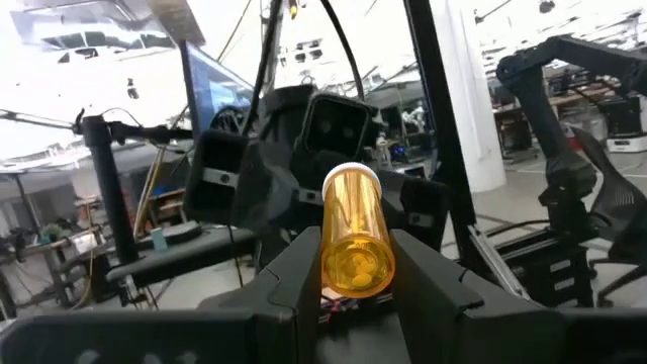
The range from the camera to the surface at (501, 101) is 186.5 inches.
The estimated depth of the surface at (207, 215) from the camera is 8.6 inches.
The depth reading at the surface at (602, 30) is 151.3 inches.
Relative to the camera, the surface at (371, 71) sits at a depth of 173.5 inches.
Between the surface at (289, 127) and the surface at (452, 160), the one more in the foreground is the surface at (289, 127).
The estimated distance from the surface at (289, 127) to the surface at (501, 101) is 207.5 inches.
